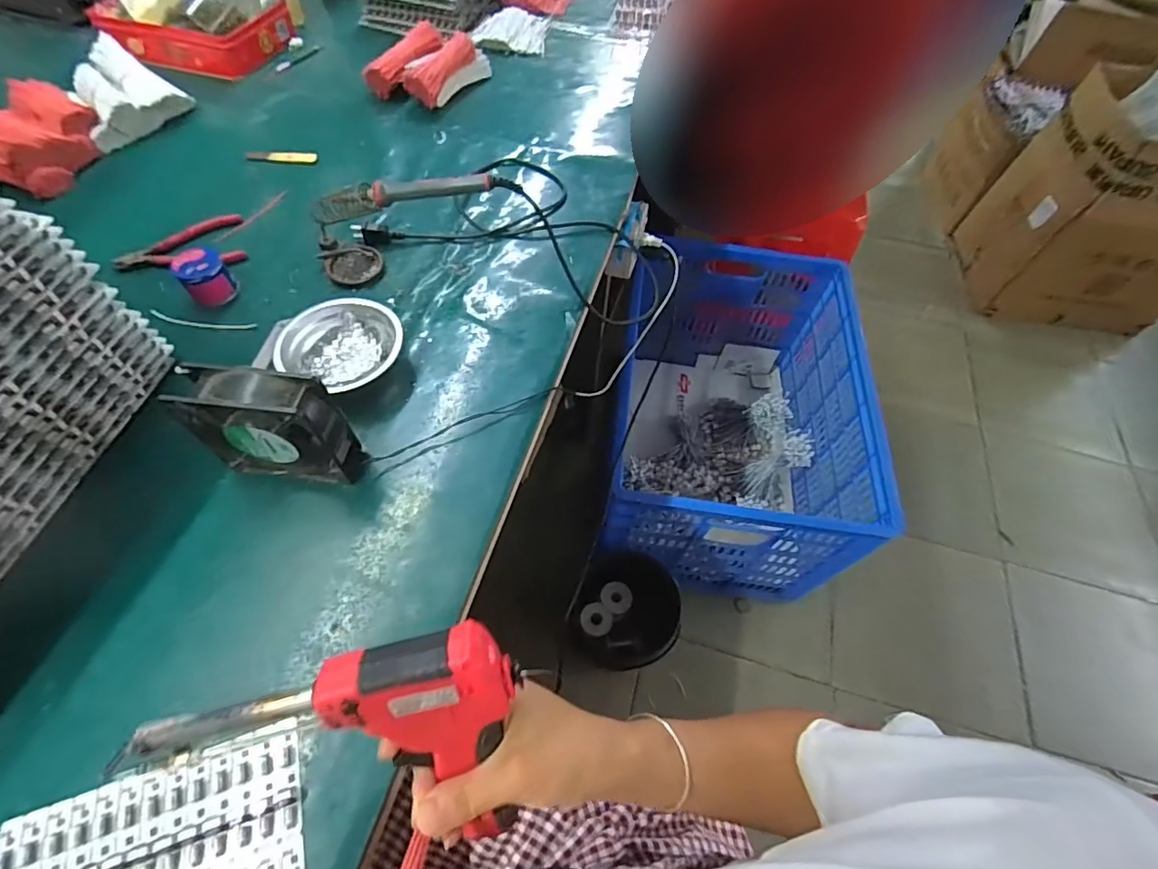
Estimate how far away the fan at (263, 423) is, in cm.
47.8
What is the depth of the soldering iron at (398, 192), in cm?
60.7
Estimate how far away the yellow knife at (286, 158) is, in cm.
78.1
